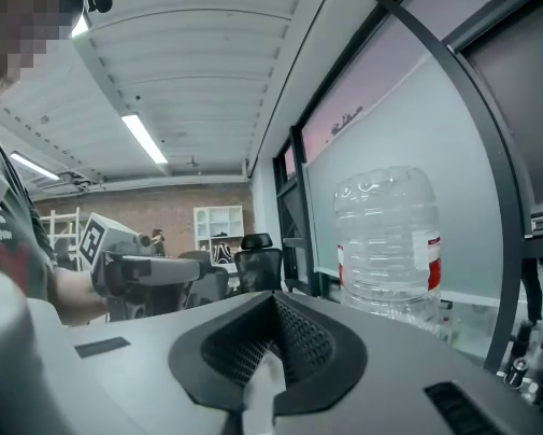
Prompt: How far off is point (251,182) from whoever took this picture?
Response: The depth is 12.0ft.

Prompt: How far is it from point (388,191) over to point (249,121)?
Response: It's about 7.8ft.

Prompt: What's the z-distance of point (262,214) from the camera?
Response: Approximately 9.1ft.

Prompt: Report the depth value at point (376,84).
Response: Close to 2.5ft.

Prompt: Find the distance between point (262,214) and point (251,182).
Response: 3.9ft

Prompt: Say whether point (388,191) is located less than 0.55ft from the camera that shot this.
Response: no

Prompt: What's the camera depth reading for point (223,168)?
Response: Point (223,168) sits about 11.5ft away.

